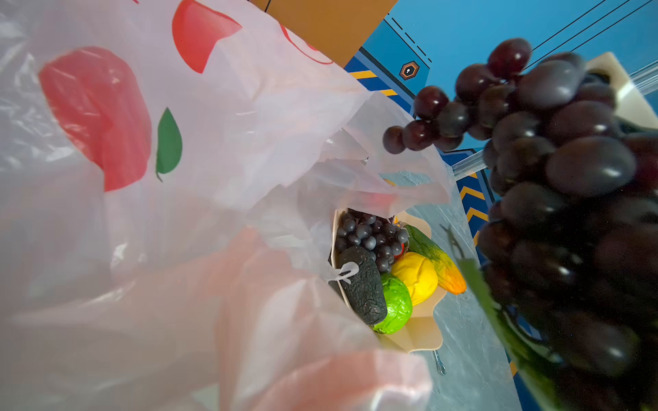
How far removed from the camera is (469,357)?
488 millimetres

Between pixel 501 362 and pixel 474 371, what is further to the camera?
pixel 501 362

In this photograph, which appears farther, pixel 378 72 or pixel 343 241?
pixel 378 72

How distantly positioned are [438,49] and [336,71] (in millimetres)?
511

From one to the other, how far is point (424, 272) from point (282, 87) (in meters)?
0.320

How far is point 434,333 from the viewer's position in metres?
0.352

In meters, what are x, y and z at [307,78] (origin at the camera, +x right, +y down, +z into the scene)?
(-0.010, -0.078, 0.155)

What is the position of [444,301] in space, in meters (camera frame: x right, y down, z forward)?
(0.267, 0.202, 0.503)

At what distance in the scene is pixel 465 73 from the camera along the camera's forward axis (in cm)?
11.5

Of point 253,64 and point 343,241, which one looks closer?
point 253,64

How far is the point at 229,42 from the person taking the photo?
129 millimetres

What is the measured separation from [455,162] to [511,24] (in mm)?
452

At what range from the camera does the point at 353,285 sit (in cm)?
27.7

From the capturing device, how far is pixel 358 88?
0.176 meters

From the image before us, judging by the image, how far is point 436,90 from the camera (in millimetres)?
125

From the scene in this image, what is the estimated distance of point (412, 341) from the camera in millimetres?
338

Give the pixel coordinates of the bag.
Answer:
(179, 248)

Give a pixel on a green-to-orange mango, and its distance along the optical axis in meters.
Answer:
(439, 265), 0.370 meters

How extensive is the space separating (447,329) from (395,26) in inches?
23.96
